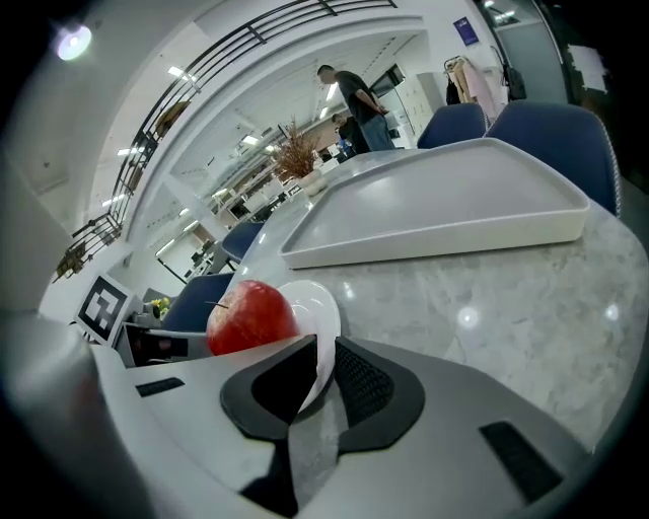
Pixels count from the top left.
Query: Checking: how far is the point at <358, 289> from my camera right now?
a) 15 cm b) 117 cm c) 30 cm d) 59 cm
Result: a
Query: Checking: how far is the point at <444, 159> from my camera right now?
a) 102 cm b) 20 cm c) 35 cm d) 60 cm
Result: b
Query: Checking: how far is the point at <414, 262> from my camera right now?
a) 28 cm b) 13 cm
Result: b
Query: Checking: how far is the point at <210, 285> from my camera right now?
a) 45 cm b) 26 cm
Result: a
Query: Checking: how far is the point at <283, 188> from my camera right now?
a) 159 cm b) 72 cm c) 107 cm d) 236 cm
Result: d
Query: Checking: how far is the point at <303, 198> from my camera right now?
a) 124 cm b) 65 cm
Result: b
